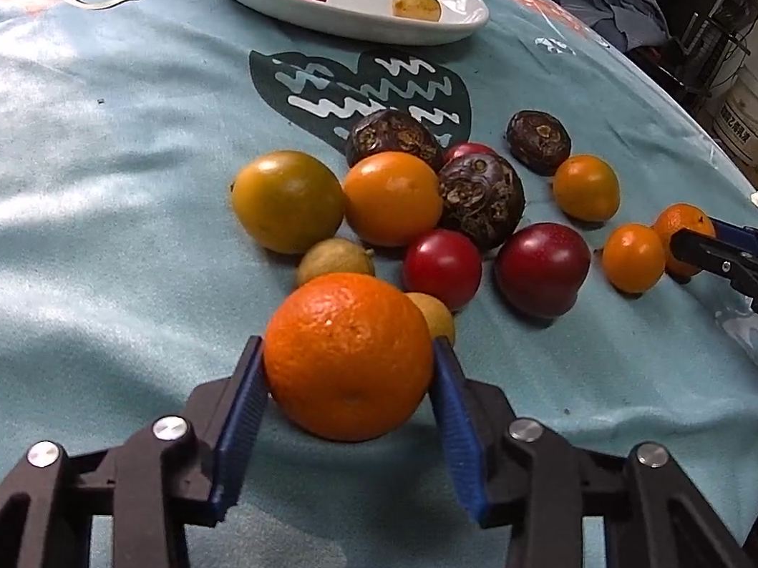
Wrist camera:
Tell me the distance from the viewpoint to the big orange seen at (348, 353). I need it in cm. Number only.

9.9

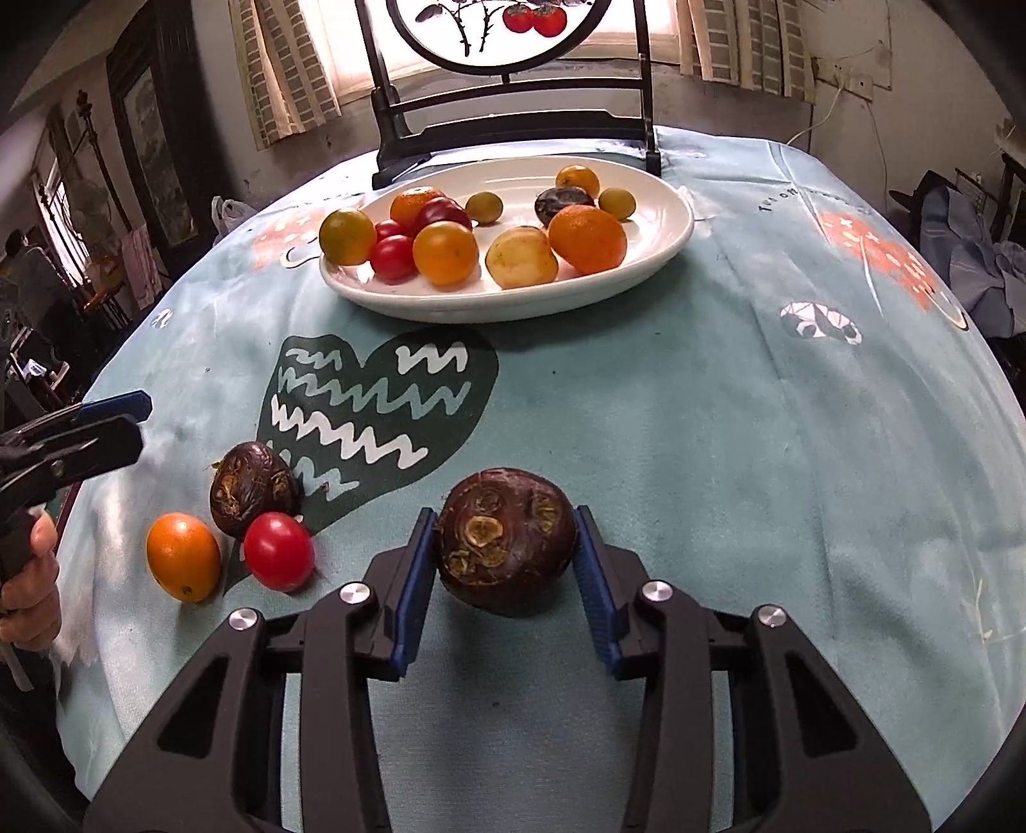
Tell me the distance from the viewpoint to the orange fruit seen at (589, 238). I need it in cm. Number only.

18.5

